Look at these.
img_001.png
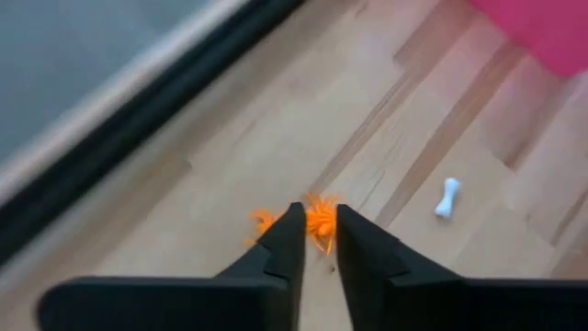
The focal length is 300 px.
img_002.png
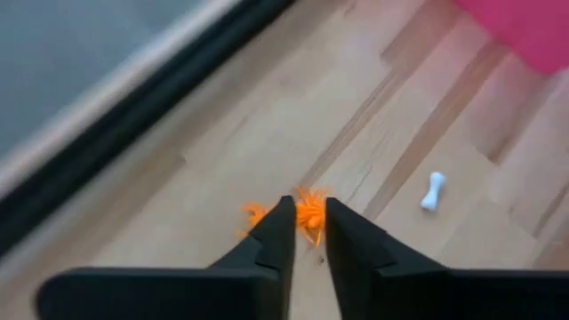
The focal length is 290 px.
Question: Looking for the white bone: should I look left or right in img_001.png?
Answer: Right

